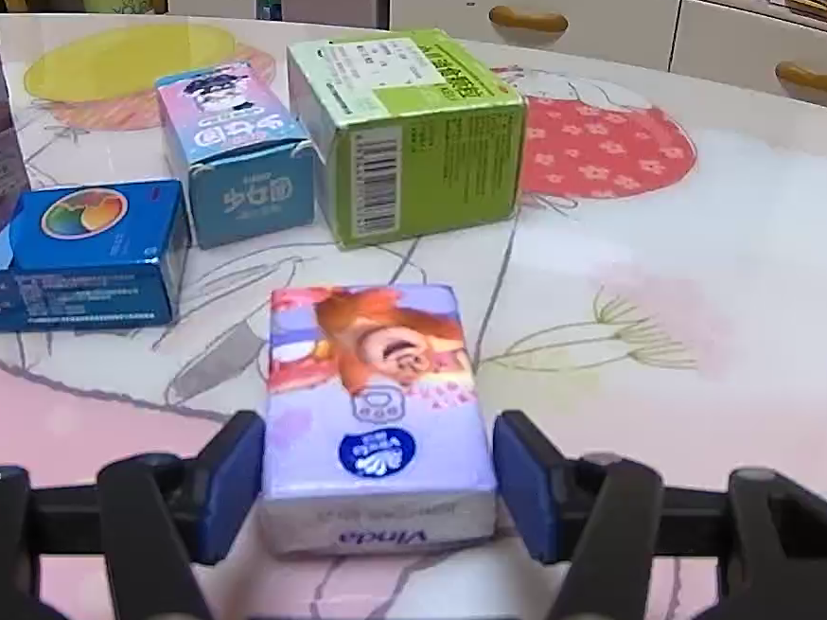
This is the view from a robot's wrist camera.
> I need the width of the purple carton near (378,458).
approx. 0.040 metres
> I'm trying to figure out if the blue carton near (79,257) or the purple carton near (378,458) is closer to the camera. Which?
the purple carton
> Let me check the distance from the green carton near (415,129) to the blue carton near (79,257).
approx. 0.112 metres
